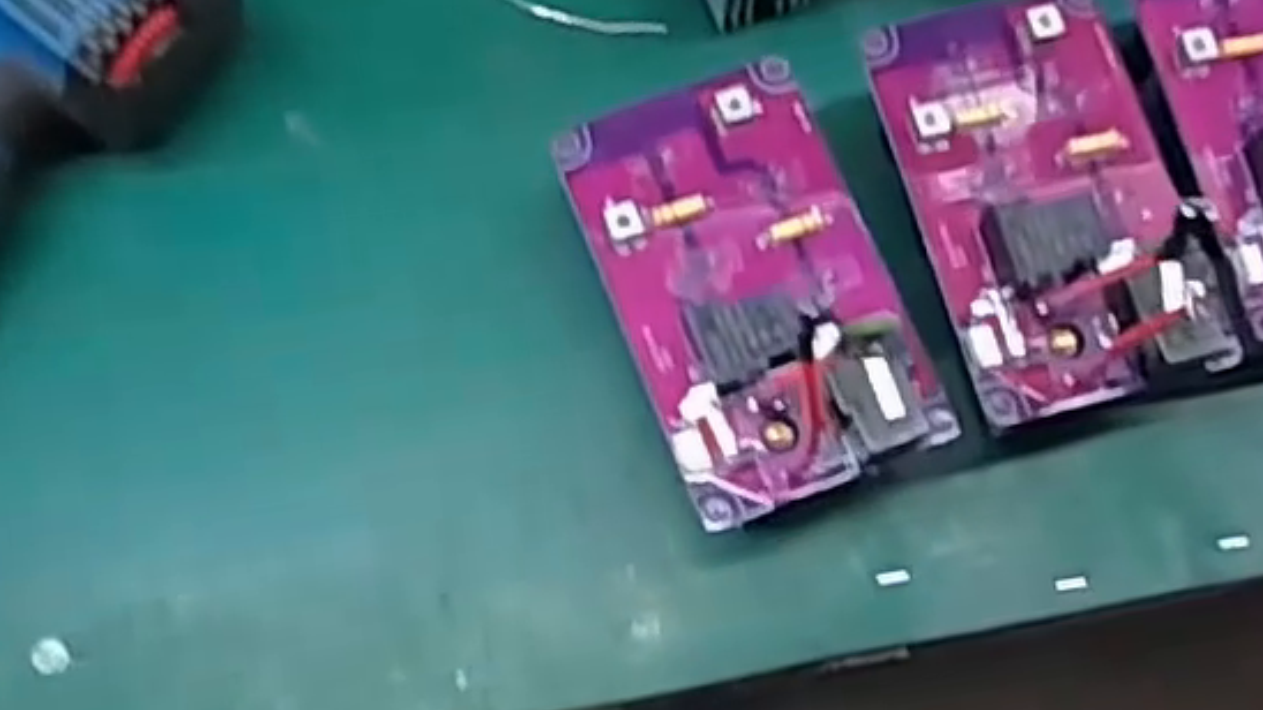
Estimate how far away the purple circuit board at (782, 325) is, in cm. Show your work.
Edge pixels: (665, 94), (831, 494)
Real span ≈ 13.5 cm
Apparent span = √((831 − 665)² + (494 − 94)²) = 433 px
Focal length ≈ 1370 px
Distance = focal length × real span ÷ apparent span = 1370 × 13.5 ÷ 433 = 42.7 cm
